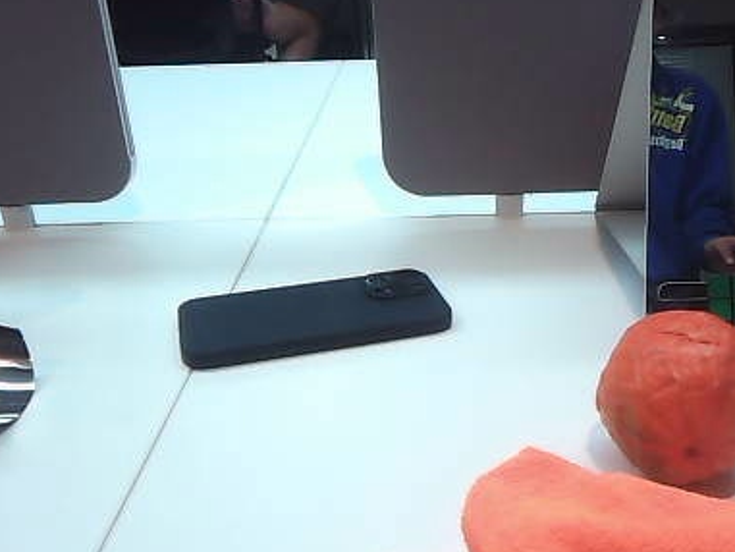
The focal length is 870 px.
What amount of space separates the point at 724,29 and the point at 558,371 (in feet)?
0.70

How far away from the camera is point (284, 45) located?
3465 millimetres

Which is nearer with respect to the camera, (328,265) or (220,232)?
(328,265)

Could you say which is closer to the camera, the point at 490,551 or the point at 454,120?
the point at 490,551

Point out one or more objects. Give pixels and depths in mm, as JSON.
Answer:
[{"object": "black phone", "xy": [315, 317], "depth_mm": 536}]

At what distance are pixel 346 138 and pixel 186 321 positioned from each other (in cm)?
46.8

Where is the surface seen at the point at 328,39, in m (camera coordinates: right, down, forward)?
(-0.150, -0.941, 3.571)

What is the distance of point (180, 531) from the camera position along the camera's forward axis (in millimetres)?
374

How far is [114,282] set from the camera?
24.93 inches

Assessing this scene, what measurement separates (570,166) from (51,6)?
400mm

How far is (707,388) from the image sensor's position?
0.34m

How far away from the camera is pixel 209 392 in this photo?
48.1cm

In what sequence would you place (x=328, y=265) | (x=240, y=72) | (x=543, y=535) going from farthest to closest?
(x=240, y=72) > (x=328, y=265) > (x=543, y=535)

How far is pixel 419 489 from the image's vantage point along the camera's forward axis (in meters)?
0.39

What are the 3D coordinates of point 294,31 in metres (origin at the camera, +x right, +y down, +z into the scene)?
(-0.277, -0.938, 3.461)

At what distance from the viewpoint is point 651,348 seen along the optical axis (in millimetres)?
360

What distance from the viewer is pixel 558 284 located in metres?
0.58

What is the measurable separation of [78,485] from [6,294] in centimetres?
25.7
